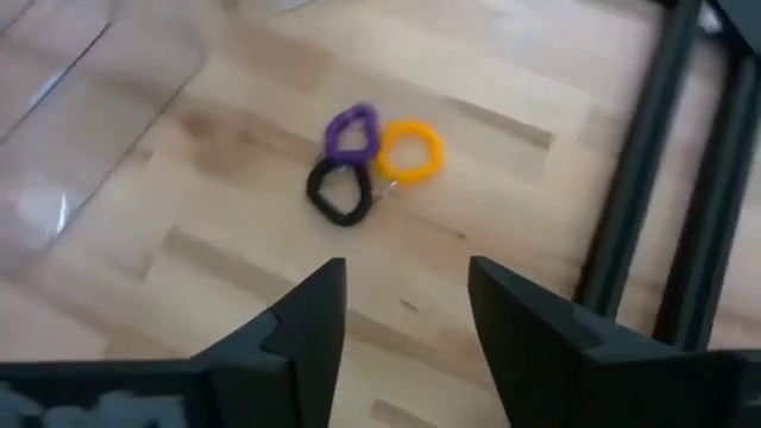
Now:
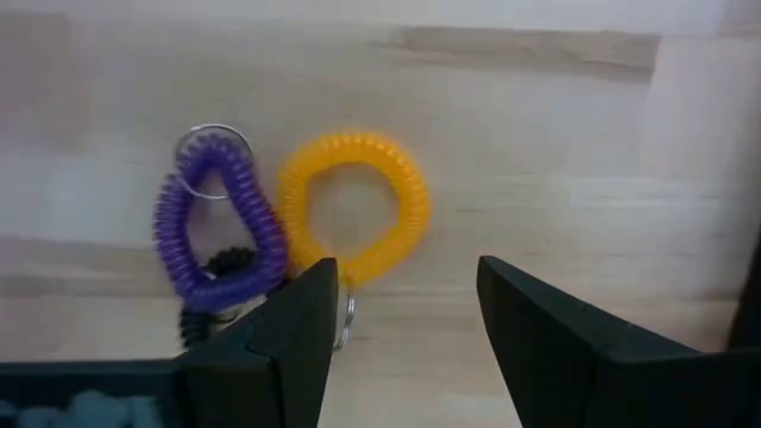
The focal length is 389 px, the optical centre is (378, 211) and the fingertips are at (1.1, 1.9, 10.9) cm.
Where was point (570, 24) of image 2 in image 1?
[517, 118]
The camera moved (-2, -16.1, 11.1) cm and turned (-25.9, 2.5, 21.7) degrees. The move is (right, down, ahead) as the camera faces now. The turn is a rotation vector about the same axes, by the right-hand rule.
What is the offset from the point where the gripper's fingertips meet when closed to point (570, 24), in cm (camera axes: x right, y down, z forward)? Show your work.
Same point in image 1: (517, 118)
Lens distortion: small
Without the rotation = (517, 118) rotated by (25.9, -2.5, -21.7) degrees = (440, -161)
Shift in y = -161 - 24 = -185 px
Pixels from centre = -161 - 211 = -372 px
Depth = (focal length × move down - pixels from centre × move ahead) / shift = (389 × (-16.1) - (-372) × 11.1) / (-185) = (-6262.9 - (-4129.2)) / (-185) = -2133.7 / (-185) = 11.5 cm
Right of the camera = (x - centre x) × depth / focal length = (570 - 378) × 11.5 / 389 = 5.7 cm
Down from the camera = (y - centre y) × depth / focal length = (24 - 211) × 11.5 / 389 = -5.5 cm
Offset = (right, down, depth) - fingertips = (5.7, -5.5, 11.5) - (1.1, 1.9, 10.9) = (4.6, -7.4, 0.6) cm
Is that point where the fingertips would close? no
